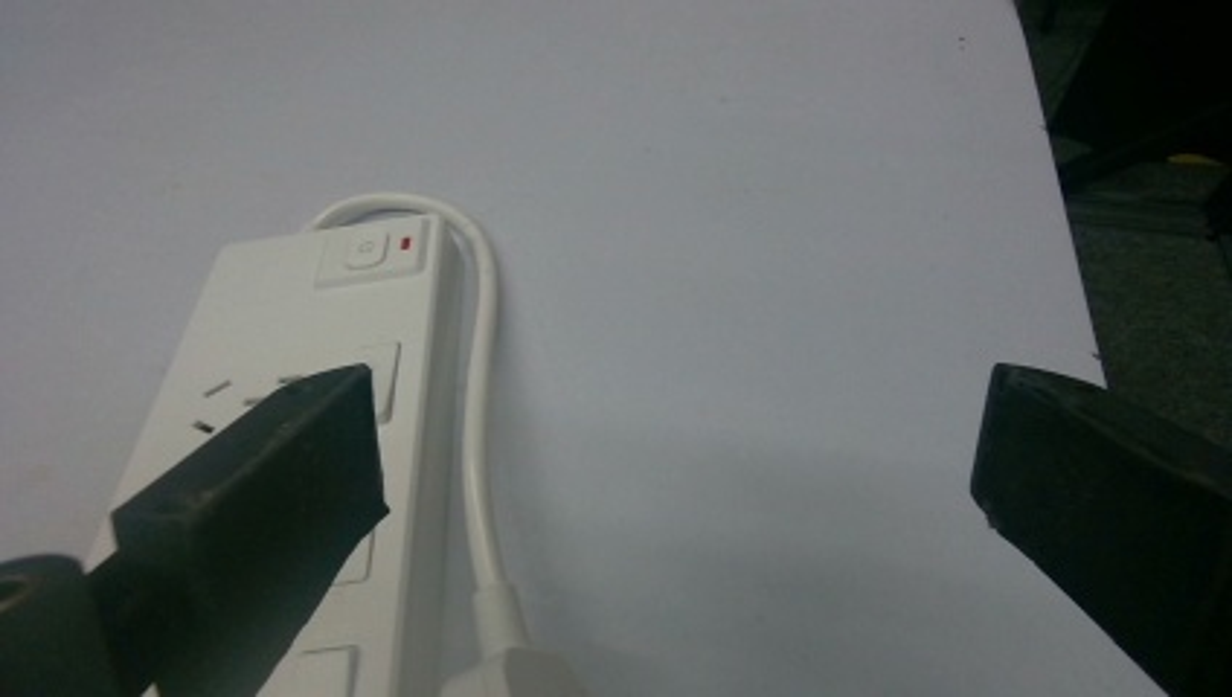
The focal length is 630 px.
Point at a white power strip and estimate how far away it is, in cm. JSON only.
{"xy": [323, 297], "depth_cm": 21.2}
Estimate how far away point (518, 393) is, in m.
0.21
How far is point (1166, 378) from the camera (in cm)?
91.3
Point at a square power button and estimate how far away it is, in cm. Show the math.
Pixel: (373, 251)
Endpoints: (320, 258), (429, 243)
Span in the image = sqrt((429 - 320)**2 + (258 - 243)**2) = 110 px
Actual span ~ 4.0 cm
Distance from the camera = focal length * actual span / span in the image = 630 * 4.0 / 110 = 22.9 cm
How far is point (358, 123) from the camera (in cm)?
32.6
